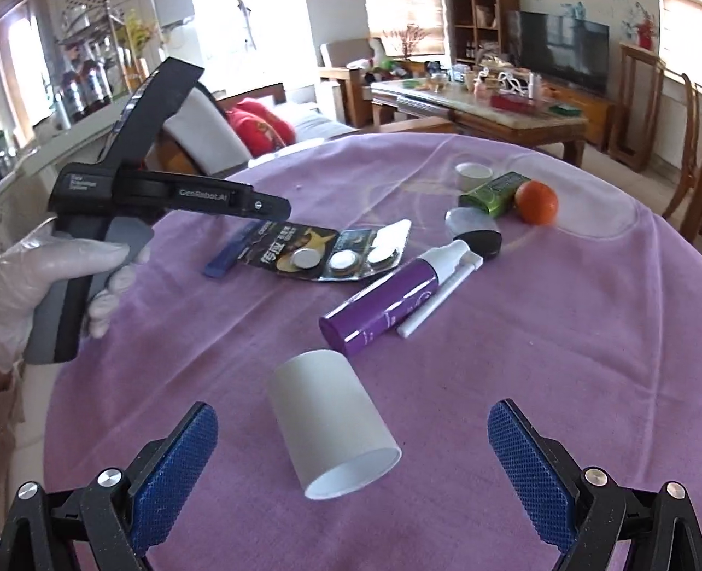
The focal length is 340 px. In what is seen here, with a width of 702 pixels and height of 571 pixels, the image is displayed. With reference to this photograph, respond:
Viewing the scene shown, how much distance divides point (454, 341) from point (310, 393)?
99 millimetres

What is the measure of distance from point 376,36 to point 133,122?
421.0cm

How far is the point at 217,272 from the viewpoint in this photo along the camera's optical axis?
27.4cm

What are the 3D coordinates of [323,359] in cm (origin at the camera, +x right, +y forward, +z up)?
(-1.3, 15.6, -3.5)

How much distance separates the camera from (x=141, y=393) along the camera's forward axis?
19.2cm

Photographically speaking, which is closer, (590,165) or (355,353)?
(355,353)

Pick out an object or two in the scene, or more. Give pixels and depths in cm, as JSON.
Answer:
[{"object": "white paper cup", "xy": [334, 423], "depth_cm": 13.0}, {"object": "small white cup", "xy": [473, 174], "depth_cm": 33.3}, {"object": "green pack", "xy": [495, 193], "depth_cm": 29.3}, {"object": "battery card", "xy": [331, 256], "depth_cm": 27.0}, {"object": "purple spray bottle", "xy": [391, 299], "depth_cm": 20.1}]

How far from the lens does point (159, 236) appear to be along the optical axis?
1.106 ft

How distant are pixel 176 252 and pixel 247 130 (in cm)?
98.6

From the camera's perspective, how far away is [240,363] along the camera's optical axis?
204 mm

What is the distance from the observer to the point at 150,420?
0.581 feet

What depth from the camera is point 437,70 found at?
2.186m

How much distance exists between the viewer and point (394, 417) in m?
0.166

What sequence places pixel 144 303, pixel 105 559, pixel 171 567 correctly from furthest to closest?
1. pixel 144 303
2. pixel 171 567
3. pixel 105 559

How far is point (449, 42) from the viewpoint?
3.535 m

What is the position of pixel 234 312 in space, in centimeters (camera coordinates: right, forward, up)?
(-8.5, 23.9, -1.9)

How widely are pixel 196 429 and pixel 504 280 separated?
219mm

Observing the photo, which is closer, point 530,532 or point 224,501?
point 530,532
